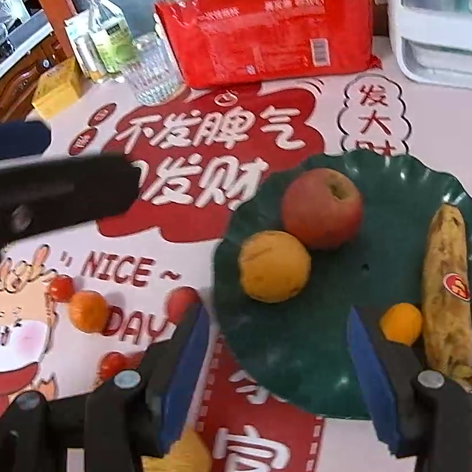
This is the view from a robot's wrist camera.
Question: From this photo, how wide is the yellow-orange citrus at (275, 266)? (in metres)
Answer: roughly 0.052 metres

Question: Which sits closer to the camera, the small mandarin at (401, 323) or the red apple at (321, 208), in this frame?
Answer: the small mandarin

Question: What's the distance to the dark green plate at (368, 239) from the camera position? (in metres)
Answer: roughly 0.291 metres

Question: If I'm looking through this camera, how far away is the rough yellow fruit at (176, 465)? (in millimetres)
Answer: roughly 169 millimetres

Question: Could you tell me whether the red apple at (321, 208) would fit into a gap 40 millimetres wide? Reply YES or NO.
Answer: NO

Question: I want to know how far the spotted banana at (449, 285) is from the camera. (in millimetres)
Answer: roughly 221 millimetres

